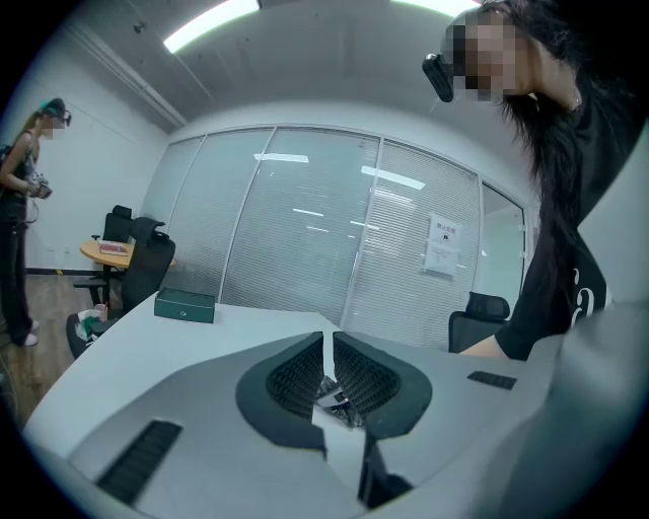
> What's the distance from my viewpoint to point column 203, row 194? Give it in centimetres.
128.5 centimetres
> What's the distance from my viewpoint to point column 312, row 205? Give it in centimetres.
118.5 centimetres
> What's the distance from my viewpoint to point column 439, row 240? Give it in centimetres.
107.6 centimetres
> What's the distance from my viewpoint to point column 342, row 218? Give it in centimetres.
116.0 centimetres
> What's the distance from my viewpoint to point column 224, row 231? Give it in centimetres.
123.7 centimetres
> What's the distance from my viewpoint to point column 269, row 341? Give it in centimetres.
53.8 centimetres
